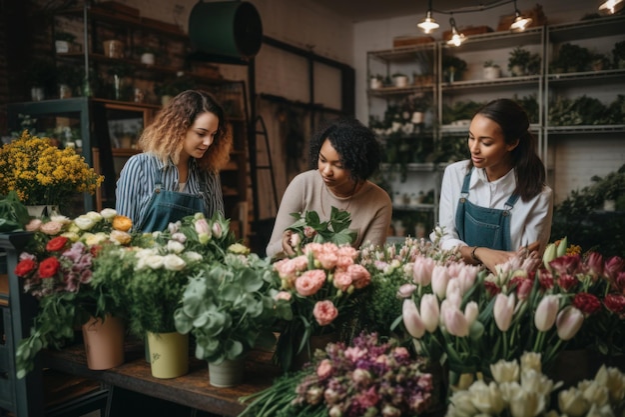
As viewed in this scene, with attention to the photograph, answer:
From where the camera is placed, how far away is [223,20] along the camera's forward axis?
13.9 ft

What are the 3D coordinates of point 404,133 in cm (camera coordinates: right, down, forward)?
(112, -91, 678)

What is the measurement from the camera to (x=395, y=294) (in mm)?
1375

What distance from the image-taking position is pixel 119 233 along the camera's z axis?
160 cm

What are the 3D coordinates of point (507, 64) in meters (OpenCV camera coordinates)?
(2.40, -1.77, 6.87)

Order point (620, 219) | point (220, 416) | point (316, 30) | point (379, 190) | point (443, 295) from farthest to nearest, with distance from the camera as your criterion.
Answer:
point (316, 30)
point (620, 219)
point (379, 190)
point (220, 416)
point (443, 295)

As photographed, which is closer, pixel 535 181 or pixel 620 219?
pixel 535 181

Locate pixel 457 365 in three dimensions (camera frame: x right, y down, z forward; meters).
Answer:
(0.31, 0.34, 1.20)

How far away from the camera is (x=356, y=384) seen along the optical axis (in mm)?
1141

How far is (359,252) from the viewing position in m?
1.64

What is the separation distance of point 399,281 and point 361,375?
33cm

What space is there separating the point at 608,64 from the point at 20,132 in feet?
18.4

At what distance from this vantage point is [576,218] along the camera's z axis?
5625mm

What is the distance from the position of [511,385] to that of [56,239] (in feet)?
3.90

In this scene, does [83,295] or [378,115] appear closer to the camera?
[83,295]

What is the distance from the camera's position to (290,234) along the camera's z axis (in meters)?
1.76

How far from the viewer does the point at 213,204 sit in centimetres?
251

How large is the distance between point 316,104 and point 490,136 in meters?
5.50

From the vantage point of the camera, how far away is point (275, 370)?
1520 millimetres

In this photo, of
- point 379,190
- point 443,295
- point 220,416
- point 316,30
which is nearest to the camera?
point 443,295

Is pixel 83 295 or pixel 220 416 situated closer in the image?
pixel 83 295

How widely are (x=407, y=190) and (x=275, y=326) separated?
6382 mm

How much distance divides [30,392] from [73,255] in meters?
0.47
